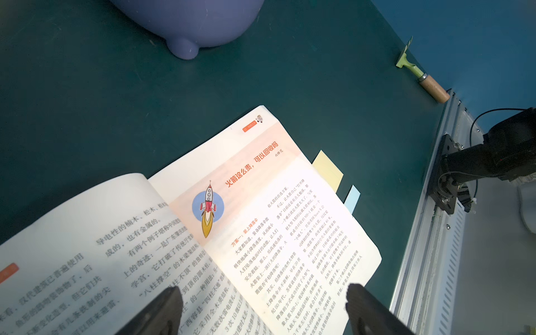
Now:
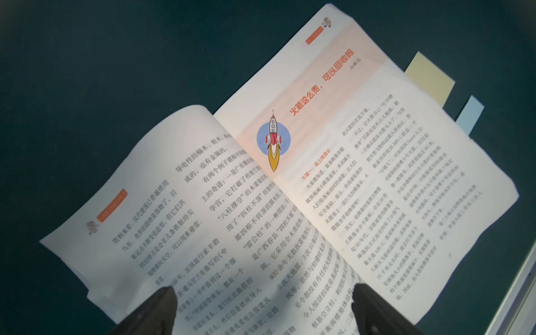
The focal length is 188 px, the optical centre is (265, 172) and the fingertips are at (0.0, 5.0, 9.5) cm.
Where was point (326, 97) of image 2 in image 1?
[256, 175]
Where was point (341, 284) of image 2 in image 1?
out of view
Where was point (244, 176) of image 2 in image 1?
[175, 248]
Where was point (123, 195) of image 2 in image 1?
[11, 270]
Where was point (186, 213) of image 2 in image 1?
[101, 291]
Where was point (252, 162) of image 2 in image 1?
[185, 232]
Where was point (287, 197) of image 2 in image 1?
[215, 265]
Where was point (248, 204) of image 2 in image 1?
[176, 278]
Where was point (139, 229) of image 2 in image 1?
[25, 314]
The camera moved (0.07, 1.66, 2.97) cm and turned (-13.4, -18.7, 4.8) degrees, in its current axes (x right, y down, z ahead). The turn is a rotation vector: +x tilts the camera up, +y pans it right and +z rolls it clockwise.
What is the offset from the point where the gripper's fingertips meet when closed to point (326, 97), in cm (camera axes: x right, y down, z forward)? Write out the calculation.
Match in image 1: (256, 175)
Lens distortion: small, but non-square pixels can throw off triangulation
Depth ≈ 17.8 cm
Right of the camera ≈ 5.8 cm
Down from the camera ≈ -6.7 cm
From the fingertips = (right, down, depth) − fingertips = (5.8, -6.7, 17.8) − (0.0, 5.0, 9.5) = (5.8, -11.7, 8.3) cm
Would closing now pinch that exact spot? no
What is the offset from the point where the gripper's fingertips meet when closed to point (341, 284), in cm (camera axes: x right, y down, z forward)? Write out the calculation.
Match in image 1: out of view, so can't triangulate
Depth ≈ 14.6 cm
Right of the camera ≈ 5.9 cm
Down from the camera ≈ 8.1 cm
From the fingertips = (right, down, depth) − fingertips = (5.9, 8.1, 14.6) − (0.0, 5.0, 9.5) = (5.9, 3.1, 5.1) cm
Would closing now pinch that exact spot? no
